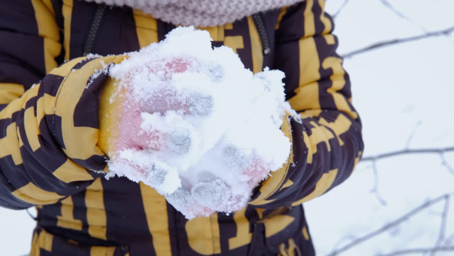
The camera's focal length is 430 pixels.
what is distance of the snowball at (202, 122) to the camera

Approximately 13.8 inches

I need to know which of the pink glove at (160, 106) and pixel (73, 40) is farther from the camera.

Pixel (73, 40)

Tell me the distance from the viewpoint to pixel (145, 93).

Approximately 13.9 inches

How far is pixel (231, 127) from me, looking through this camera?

Approximately 14.4 inches

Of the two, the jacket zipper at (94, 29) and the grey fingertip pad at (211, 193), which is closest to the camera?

The grey fingertip pad

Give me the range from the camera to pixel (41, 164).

Approximately 15.9 inches

